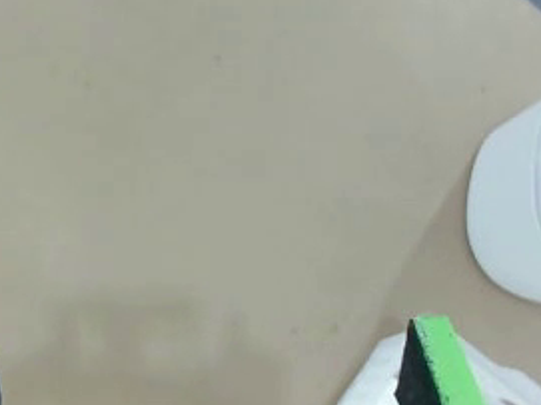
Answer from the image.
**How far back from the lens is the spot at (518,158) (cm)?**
Maybe 43.5 cm.

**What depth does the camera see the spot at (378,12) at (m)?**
I'd say 0.516 m.

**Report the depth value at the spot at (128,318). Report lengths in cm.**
About 43.8 cm.

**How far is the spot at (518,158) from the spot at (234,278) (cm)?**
My estimate is 19.3 cm.

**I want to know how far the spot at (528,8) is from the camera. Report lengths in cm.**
About 54.9 cm.

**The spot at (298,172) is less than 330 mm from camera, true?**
Nope

